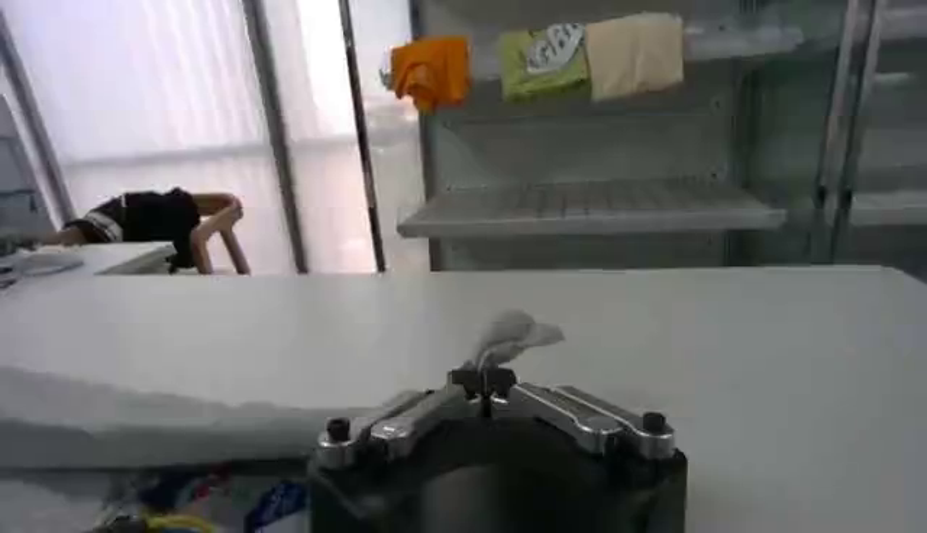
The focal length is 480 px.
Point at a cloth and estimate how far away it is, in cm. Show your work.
Location: (632, 44)
Endpoints: (588, 62), (682, 46)
Apparent size = √((682 − 588)² + (62 − 46)²) = 95 px
Physical size ≈ 19.1 cm
Distance = focal length × physical size ÷ apparent size = 480 × 19.1 ÷ 95 = 96.5 cm
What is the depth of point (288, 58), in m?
1.793
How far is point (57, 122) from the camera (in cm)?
213.1
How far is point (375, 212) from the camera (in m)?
1.131
